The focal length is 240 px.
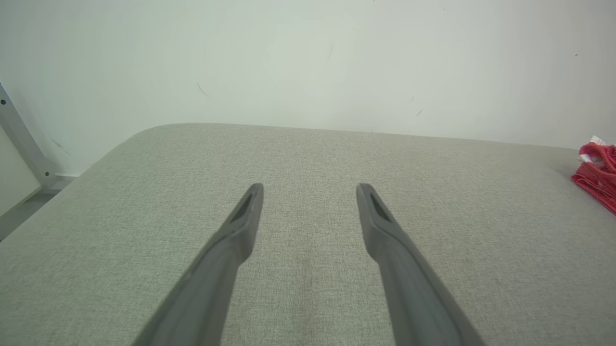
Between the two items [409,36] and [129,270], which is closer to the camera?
[129,270]

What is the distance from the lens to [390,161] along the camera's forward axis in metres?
0.348

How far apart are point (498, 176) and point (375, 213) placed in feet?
1.203

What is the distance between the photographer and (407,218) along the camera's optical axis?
25.2cm

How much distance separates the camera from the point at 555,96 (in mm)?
608

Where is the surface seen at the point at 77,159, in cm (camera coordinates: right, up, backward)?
(-67.2, 1.8, -66.3)

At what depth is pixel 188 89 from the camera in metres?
0.575

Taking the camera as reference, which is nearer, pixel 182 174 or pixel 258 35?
pixel 182 174

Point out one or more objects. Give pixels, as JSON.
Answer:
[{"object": "garment", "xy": [599, 168]}, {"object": "grey metal frame bar", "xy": [24, 144]}]

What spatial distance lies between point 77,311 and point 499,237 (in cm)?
38.7

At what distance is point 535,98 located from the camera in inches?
23.94

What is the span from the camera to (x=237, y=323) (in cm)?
16.9

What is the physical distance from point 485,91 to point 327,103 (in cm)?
41.6

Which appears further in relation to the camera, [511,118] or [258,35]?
[511,118]

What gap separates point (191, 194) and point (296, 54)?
41.3 cm

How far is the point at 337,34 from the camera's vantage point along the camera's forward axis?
519 mm

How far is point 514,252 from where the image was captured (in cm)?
22.7

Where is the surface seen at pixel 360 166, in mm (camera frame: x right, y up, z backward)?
(76, -1, -331)
